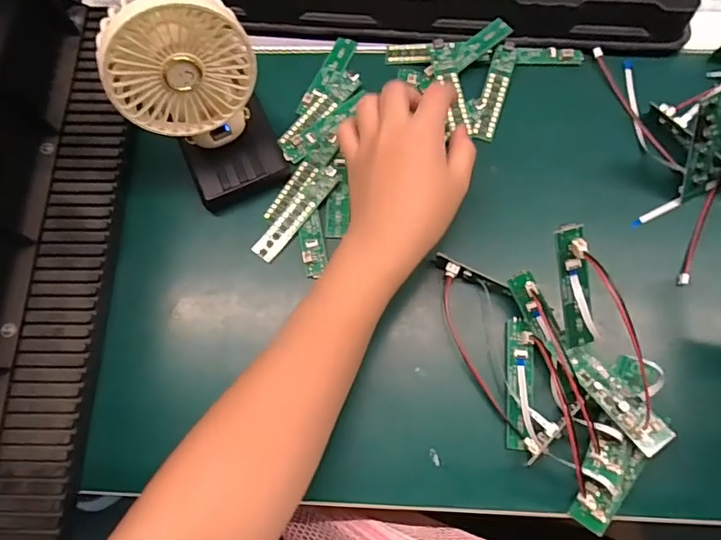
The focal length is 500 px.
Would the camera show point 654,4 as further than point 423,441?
Yes

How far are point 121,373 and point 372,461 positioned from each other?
0.209 metres

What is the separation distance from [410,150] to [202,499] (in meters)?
0.226

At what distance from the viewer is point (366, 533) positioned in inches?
13.65

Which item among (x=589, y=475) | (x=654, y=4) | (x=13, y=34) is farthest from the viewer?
(x=654, y=4)

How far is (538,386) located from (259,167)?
0.249m

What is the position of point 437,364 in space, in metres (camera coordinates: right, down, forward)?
(0.053, 0.065, 0.343)

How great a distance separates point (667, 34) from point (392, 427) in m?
0.367

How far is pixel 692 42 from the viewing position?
404 mm

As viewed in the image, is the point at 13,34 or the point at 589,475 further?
the point at 13,34

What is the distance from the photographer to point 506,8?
394mm

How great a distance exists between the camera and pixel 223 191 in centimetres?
36.5

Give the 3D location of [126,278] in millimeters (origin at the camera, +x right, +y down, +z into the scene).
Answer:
(-181, 7, 389)

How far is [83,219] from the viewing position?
14.23 inches

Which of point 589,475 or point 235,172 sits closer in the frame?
point 589,475

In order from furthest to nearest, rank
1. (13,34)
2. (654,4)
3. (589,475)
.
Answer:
(654,4)
(13,34)
(589,475)

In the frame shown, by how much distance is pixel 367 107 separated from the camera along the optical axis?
33.2cm

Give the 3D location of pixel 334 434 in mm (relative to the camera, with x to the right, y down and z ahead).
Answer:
(-16, 103, 315)

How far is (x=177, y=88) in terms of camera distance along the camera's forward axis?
0.306m

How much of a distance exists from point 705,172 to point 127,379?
45.1 cm

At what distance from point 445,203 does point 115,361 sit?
275 mm

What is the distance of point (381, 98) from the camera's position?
12.97 inches

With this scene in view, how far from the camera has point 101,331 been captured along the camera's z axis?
0.350 m
